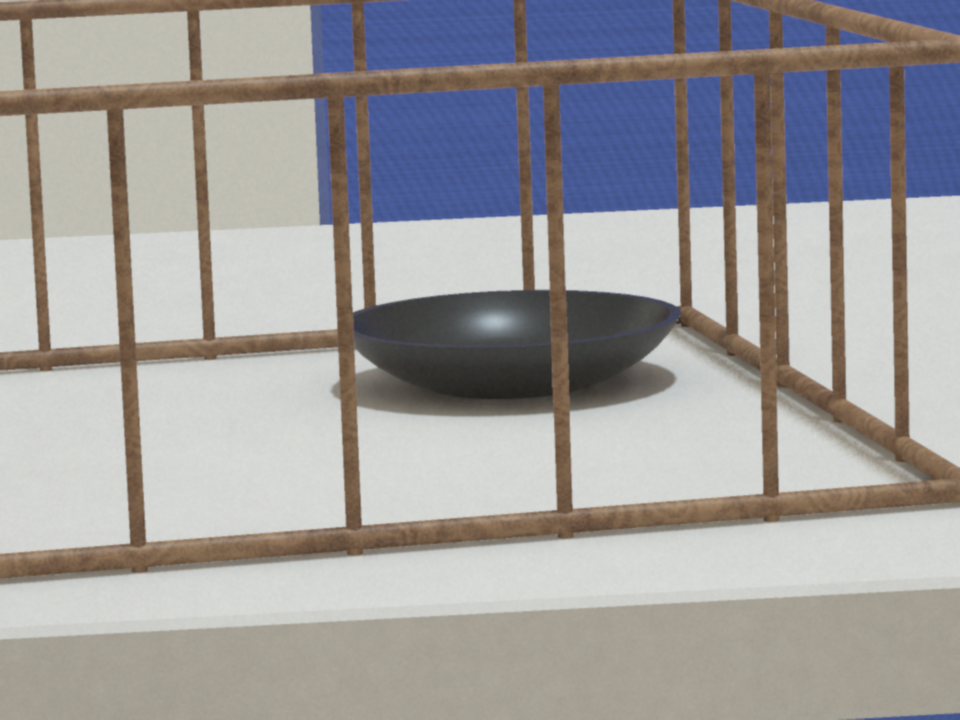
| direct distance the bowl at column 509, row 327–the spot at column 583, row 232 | 258 millimeters |
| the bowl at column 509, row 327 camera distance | 1035 millimeters |
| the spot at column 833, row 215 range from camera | 921 millimeters |
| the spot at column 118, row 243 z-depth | 779 millimeters |
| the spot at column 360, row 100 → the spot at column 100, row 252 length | 255 millimeters |
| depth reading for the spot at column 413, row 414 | 962 millimeters |
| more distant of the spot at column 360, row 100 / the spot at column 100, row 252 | The spot at column 100, row 252 |
